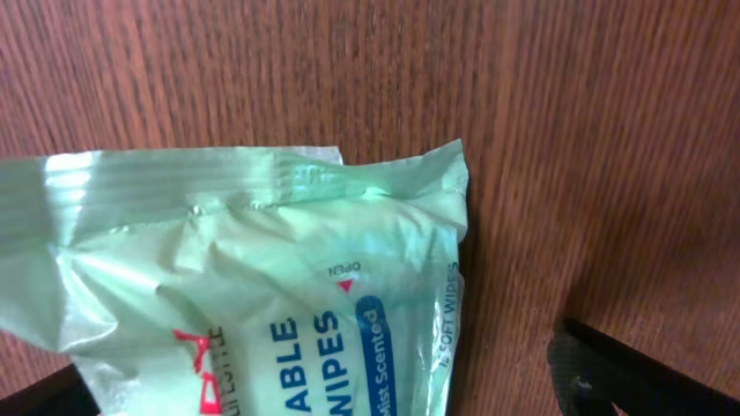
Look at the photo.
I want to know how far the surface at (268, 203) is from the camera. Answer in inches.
2.4 in
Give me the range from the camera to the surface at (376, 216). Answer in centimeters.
6.3 cm
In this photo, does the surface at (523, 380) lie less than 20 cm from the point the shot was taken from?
Yep
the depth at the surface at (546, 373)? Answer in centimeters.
10.6 cm
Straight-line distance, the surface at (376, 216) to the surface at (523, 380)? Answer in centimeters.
7.7 cm
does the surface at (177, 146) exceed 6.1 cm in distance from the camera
Yep
